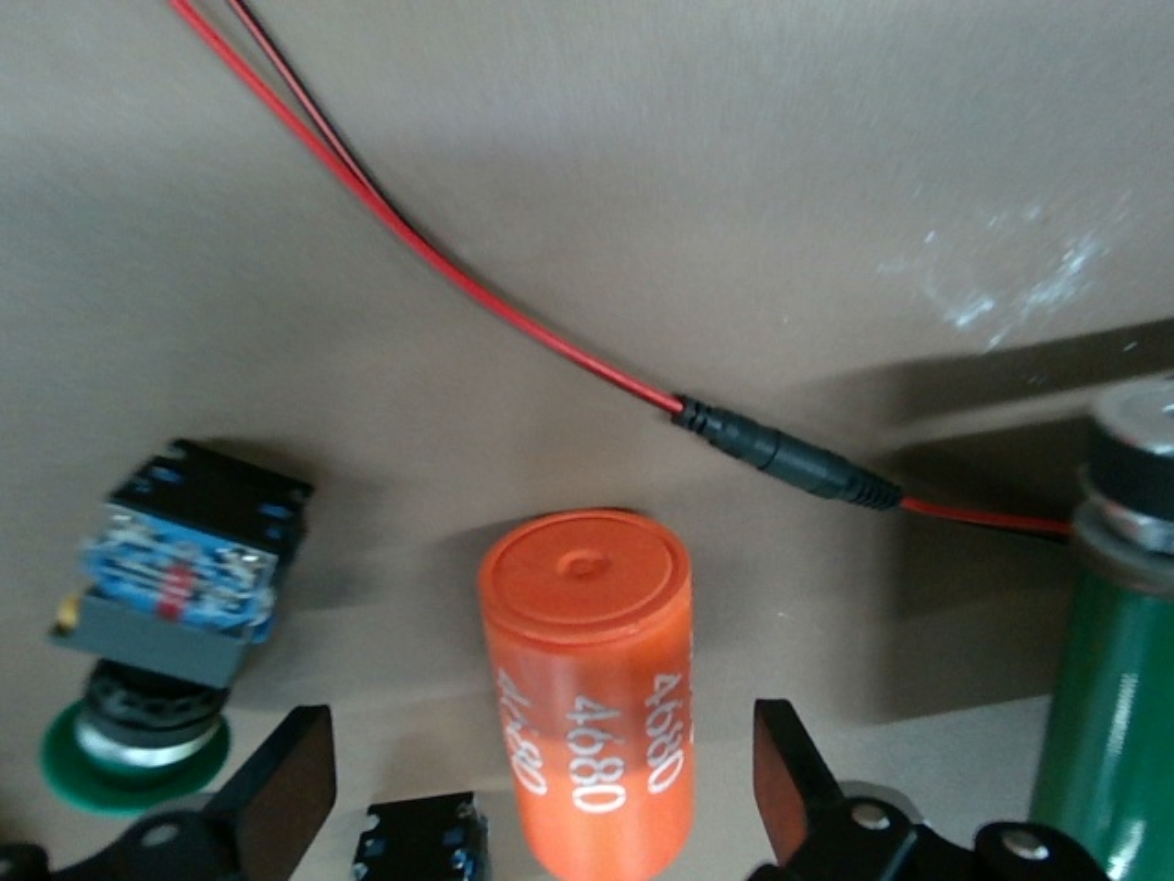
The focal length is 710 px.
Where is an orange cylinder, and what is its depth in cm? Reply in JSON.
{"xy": [587, 689], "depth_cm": 14.0}
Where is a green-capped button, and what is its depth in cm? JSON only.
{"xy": [162, 634], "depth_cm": 14.7}
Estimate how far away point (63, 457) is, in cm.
15.9
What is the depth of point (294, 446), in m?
0.162
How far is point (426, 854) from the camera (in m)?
0.199
